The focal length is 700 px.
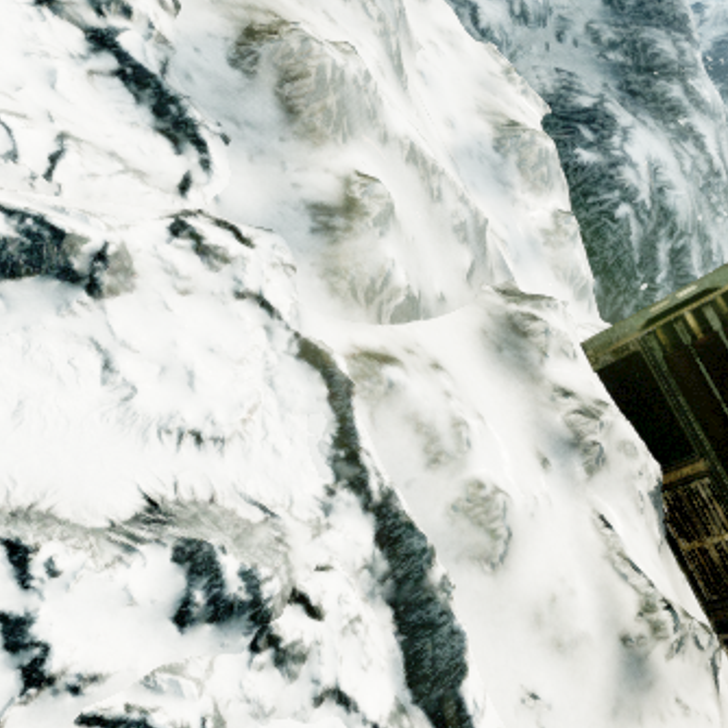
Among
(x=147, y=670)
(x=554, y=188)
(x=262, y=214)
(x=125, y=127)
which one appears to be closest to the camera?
(x=147, y=670)

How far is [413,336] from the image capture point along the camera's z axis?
6.01 m

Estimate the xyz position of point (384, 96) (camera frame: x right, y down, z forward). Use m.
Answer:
(0.23, -2.63, 6.73)

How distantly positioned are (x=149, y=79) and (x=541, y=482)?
14.6 ft

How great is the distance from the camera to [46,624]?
111 inches

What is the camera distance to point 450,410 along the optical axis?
5497mm

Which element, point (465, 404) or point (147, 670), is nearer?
point (147, 670)

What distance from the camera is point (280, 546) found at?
3.87 meters

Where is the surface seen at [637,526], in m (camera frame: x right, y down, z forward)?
(2.74, 1.60, 6.74)

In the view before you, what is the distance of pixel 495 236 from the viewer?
28.5 feet

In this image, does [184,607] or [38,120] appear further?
[38,120]

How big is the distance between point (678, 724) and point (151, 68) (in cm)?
654

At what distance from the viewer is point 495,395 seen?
21.3 feet

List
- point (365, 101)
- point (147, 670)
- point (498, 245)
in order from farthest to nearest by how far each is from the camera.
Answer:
point (498, 245) > point (365, 101) > point (147, 670)

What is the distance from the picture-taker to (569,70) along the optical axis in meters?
12.6

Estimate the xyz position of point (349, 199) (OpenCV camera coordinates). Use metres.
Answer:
(-0.09, -1.37, 5.74)

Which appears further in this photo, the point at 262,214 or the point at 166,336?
the point at 262,214

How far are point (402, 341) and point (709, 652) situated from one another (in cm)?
413

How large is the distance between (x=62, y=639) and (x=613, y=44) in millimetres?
14548

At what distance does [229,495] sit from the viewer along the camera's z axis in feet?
12.9

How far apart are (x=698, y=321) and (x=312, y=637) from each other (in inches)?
217

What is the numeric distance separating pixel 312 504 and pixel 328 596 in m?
0.63

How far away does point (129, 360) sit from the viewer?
381cm
